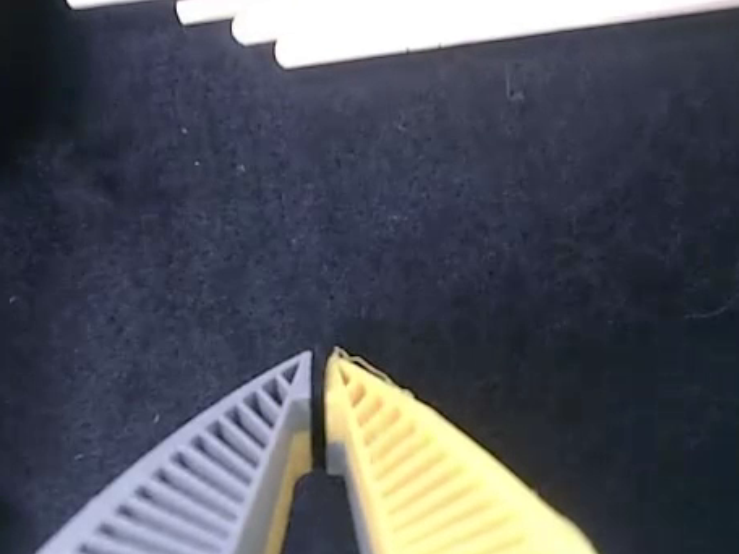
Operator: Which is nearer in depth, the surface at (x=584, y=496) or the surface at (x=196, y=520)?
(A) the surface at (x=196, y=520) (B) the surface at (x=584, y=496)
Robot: A
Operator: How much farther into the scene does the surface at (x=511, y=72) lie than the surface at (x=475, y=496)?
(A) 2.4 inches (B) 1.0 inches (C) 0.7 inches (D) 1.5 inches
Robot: D
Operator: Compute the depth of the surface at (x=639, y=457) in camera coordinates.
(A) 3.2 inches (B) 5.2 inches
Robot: B
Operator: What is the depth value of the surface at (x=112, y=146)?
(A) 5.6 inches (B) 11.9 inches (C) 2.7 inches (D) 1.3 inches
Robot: A
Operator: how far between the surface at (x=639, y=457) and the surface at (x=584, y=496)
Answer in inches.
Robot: 0.5 inches
